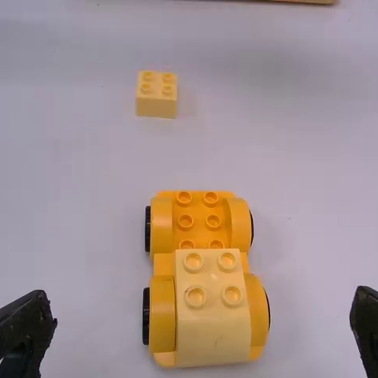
In the left-right direction, the pale yellow block at (212, 316) is displaced from the claw by five millimetres to the right.
Aiming the tool tip at the loose block at (156, 95) without moving forward requires thirty-five millimetres to the left and thirty-six millimetres up.
Straight-line range from the fingertips to the car at (199, 221): eighty-seven millimetres.
The axial distance from the jaws to the loose block at (156, 95) is one hundred eighty millimetres.
Relative to where the jaws point in the wrist view, the pale yellow block at (212, 316) is thirty-three millimetres down.
